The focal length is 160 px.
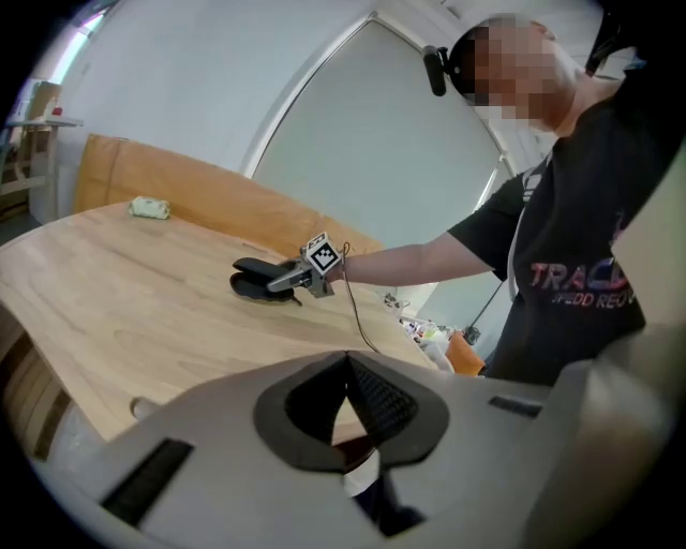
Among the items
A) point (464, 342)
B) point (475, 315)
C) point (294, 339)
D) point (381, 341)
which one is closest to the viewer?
point (294, 339)

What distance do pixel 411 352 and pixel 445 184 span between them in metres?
1.243

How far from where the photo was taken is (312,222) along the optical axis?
0.749 meters

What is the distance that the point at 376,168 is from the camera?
0.909 metres

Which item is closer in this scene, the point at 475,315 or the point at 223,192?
the point at 223,192

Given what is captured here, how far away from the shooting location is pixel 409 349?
540mm

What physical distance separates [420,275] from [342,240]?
53.6 cm

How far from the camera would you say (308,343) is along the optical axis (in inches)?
13.90

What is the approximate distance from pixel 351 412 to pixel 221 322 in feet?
1.000

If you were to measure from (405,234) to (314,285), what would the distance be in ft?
3.276

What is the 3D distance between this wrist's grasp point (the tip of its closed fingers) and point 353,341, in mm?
360

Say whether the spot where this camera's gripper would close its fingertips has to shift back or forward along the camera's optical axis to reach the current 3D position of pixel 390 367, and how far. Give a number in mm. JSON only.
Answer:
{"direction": "back", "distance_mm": 28}

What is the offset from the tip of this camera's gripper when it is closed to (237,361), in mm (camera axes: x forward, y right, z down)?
(116, -189, 100)

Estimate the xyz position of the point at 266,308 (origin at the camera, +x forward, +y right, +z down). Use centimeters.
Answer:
(38.5, -19.7, 9.3)

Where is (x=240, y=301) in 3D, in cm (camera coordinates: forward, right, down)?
(35.4, -25.2, 7.3)

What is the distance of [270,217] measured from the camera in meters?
0.675

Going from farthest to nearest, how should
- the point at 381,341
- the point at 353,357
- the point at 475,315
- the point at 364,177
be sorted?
1. the point at 475,315
2. the point at 364,177
3. the point at 381,341
4. the point at 353,357

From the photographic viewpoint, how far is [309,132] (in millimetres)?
726

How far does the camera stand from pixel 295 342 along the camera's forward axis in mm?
335

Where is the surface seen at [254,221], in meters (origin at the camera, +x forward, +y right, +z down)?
(0.657, -0.400, -0.228)

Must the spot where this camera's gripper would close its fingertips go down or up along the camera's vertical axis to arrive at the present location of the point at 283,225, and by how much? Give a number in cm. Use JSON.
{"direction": "up", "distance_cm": 26.8}

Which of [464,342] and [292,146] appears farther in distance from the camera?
[464,342]

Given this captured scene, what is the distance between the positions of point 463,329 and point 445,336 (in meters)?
0.746

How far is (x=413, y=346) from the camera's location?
0.567 meters

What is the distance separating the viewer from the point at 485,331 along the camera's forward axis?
2.162 metres

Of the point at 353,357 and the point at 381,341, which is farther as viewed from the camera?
the point at 381,341

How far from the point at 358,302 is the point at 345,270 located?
12.70 inches
